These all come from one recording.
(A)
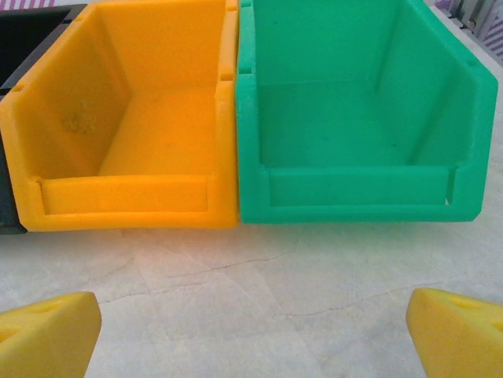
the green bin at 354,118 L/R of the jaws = right
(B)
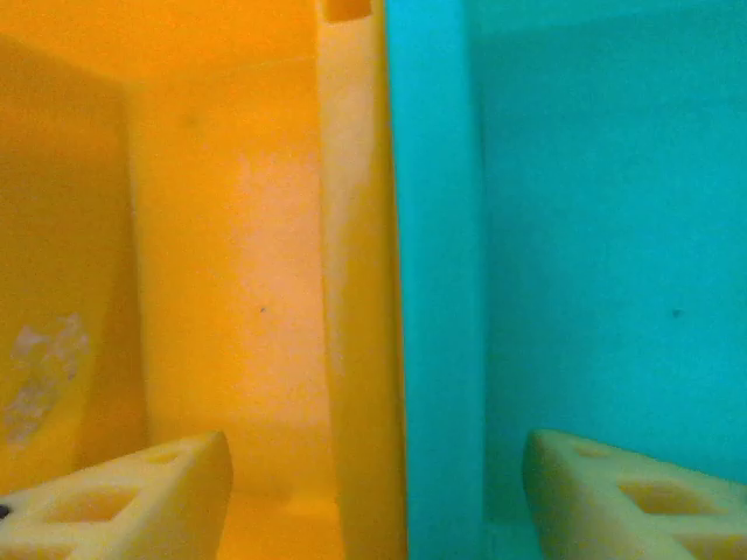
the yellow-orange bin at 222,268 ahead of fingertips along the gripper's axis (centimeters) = 7.4
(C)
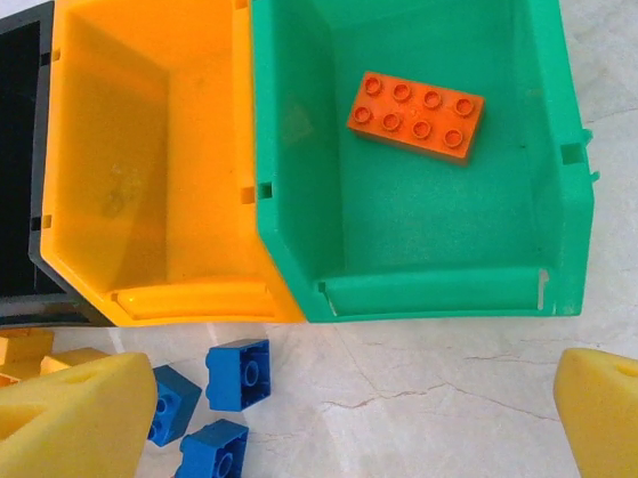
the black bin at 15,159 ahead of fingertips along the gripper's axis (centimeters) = 23.4
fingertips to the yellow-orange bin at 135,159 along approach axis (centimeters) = 18.6
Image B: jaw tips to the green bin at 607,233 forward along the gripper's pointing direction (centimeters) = 4.9
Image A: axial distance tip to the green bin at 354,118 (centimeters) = 18.2
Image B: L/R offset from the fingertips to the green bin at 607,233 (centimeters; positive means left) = -6.3
